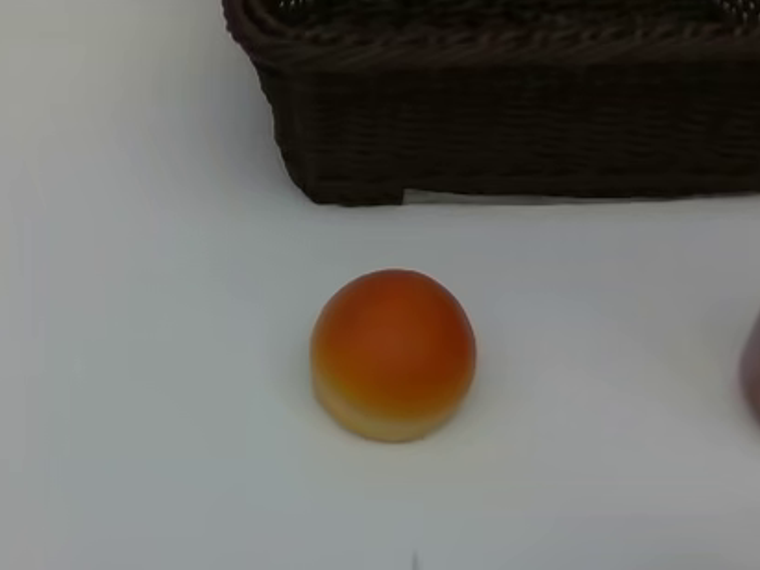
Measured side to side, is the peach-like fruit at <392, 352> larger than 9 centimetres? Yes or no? no
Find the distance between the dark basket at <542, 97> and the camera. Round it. Approximately 46 centimetres.
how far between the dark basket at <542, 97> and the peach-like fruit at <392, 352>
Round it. Just about 13 centimetres.
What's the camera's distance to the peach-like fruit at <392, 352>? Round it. About 42 centimetres from the camera.
